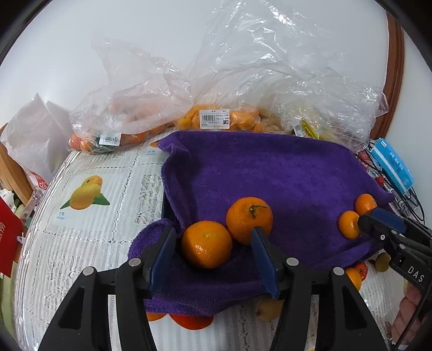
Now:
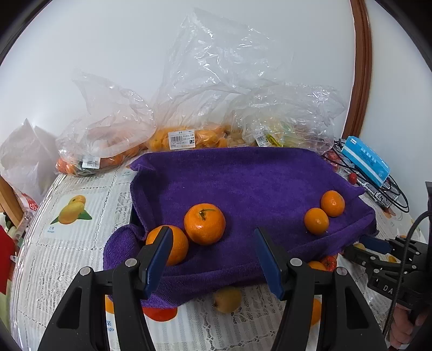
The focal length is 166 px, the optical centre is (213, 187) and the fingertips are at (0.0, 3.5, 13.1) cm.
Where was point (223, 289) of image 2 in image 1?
[266, 296]
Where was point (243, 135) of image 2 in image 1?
[282, 122]
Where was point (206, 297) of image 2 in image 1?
[246, 303]
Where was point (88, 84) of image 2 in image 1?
[111, 51]
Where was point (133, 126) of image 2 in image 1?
[165, 99]
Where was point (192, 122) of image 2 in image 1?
[228, 102]
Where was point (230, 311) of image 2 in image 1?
[270, 319]
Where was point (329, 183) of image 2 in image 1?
[363, 185]
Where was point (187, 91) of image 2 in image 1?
[237, 65]
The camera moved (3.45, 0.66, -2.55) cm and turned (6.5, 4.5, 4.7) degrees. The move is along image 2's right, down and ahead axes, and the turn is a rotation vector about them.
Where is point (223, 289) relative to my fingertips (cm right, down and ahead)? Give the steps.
Same point in image 1: (266, 296)
Lens distortion: too large to triangulate
Depth ≈ 12.2 cm
Right of the camera ≈ 0.8 cm
Down from the camera ≈ 8.7 cm
Offset = (right, down, depth) - fingertips = (0.8, 8.7, 12.2) - (0.0, 3.5, 13.1) = (0.8, 5.2, -0.9) cm
Between the fingers? no
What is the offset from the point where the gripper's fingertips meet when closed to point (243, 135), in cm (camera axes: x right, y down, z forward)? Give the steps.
Same point in image 1: (282, 122)
Lens distortion: too large to triangulate
Depth ≈ 30.6 cm
Right of the camera ≈ 5.8 cm
Down from the camera ≈ -9.9 cm
Offset = (right, down, depth) - fingertips = (5.8, -9.9, 30.6) - (0.0, 3.5, 13.1) = (5.8, -13.4, 17.5) cm
Between the fingers? no
